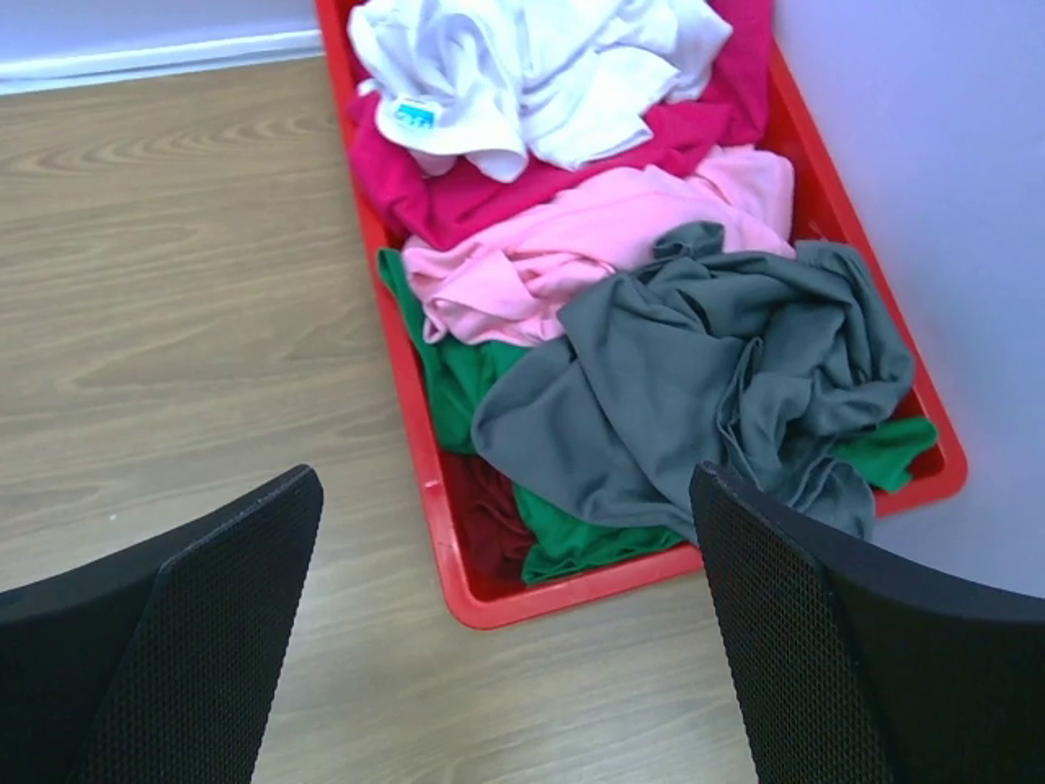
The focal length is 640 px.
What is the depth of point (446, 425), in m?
0.358
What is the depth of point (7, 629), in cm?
6.2
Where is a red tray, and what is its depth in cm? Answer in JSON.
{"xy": [484, 603], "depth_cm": 30.9}
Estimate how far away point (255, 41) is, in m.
0.489
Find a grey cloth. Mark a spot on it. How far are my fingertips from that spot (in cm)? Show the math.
Where the fingertips would meet: pixel (500, 480), depth ≈ 14.9 cm
Grey cloth: pixel (735, 360), depth ≈ 32.5 cm
Ahead = object depth - fingertip depth = 32.5 - 14.9 = 17.6 cm
Right of the fingertips ≈ 11.2 cm
Down from the fingertips ≈ -3.8 cm
Total distance = √(ahead² + right² + down²) = √(17.6² + 11.2² + (-3.8)²) = 21.2 cm
